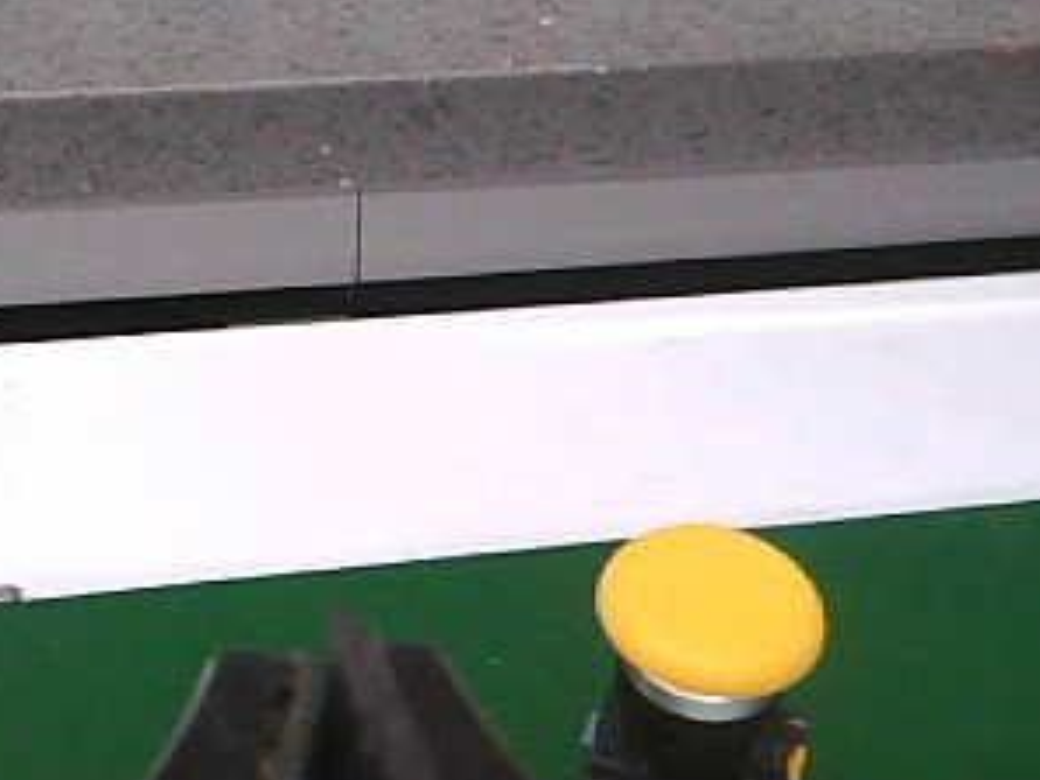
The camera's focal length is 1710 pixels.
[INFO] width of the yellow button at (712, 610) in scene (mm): 40
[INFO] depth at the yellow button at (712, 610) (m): 0.310
